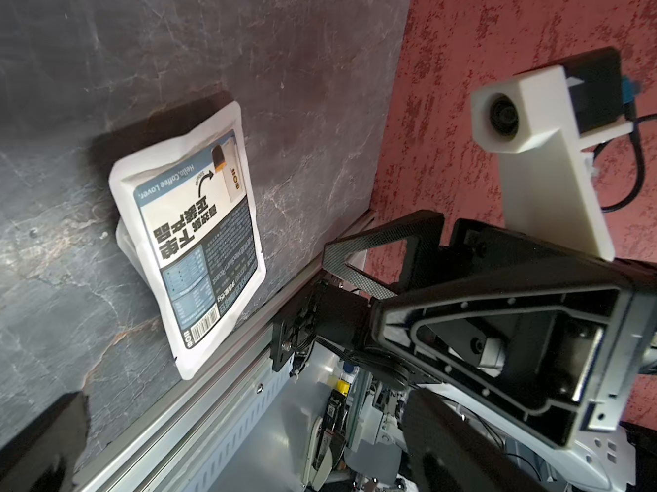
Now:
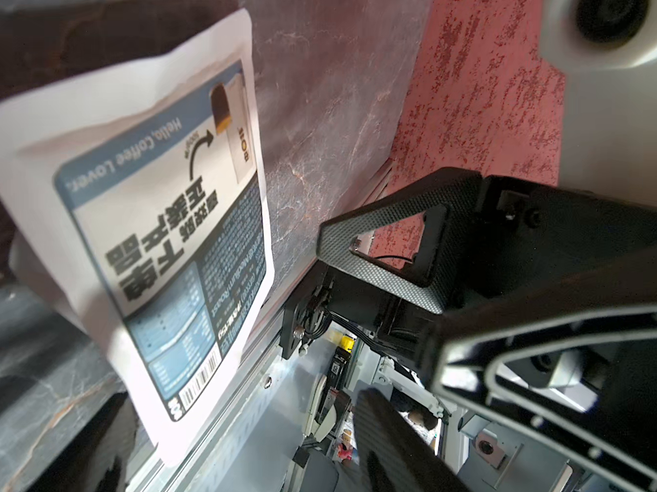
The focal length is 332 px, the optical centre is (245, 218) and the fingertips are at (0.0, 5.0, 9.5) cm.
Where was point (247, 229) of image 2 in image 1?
[239, 232]
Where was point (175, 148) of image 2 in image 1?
[190, 180]
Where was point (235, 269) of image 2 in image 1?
[230, 257]
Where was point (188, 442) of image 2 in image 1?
[196, 371]
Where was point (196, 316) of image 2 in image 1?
[202, 280]
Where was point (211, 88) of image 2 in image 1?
[212, 147]
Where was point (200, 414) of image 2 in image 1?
[205, 353]
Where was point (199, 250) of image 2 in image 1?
[203, 238]
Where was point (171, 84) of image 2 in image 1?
[189, 147]
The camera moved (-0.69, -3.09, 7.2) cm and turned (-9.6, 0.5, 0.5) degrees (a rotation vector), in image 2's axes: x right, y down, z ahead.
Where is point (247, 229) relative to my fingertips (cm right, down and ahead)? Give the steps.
Match in image 1: (239, 232)
Lens distortion: small
Without the rotation = (239, 232) rotated by (9.6, -0.5, -0.5) degrees = (236, 176)
Shift in y = 176 - 229 = -53 px
Pixels from centre = 176 - 218 = -42 px
Depth = (focal length × move down - pixels from centre × move ahead) / shift = (332 × (-3.09) - (-42) × 7.2) / (-53) = (-1025.88 - (-302.4)) / (-53) = -723.48 / (-53) = 13.7 cm
Right of the camera = (x - centre x) × depth / focal length = (247 - 245) × 13.7 / 332 = 0.1 cm
Down from the camera = (y - centre y) × depth / focal length = (229 - 218) × 13.7 / 332 = 0.5 cm
From the fingertips = (right, down, depth) - fingertips = (0.1, 0.5, 13.7) - (0.0, 5.0, 9.5) = (0.1, -4.5, 4.2) cm
Is that point where the fingertips would close? no
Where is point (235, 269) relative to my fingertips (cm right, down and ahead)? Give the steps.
Match in image 1: (230, 257)
Lens distortion: small
Without the rotation = (230, 257) rotated by (9.6, -0.5, -0.5) degrees = (227, 201)
Shift in y = 201 - 269 = -68 px
Pixels from centre = 201 - 218 = -17 px
Depth = (focal length × move down - pixels from centre × move ahead) / shift = (332 × (-3.09) - (-17) × 7.2) / (-68) = (-1025.88 - (-122.4)) / (-68) = -903.48 / (-68) = 13.3 cm
Right of the camera ≈ -0.4 cm
Down from the camera ≈ 1.9 cm
From the fingertips = (right, down, depth) - fingertips = (-0.4, 1.9, 13.3) - (0.0, 5.0, 9.5) = (-0.4, -3.1, 3.8) cm
Is that point where the fingertips would close? no
